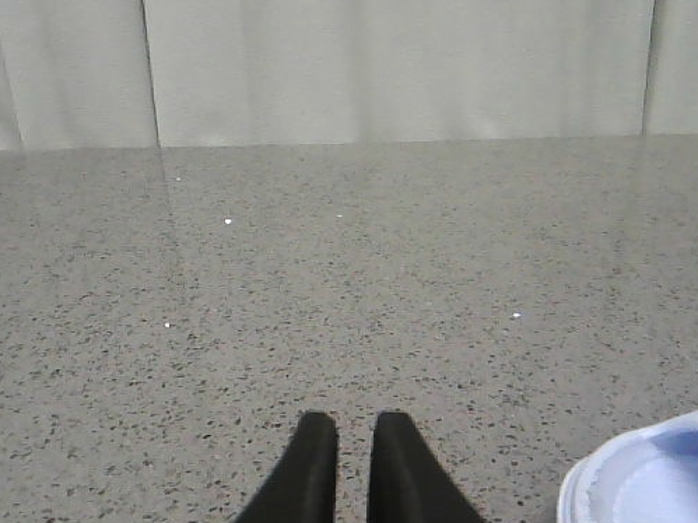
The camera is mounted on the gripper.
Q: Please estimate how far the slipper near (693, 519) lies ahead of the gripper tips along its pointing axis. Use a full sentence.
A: The forward offset of the slipper near (693, 519) from the gripper's fingertips along the tool axis is 5.5 cm.
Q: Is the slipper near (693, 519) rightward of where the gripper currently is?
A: Yes.
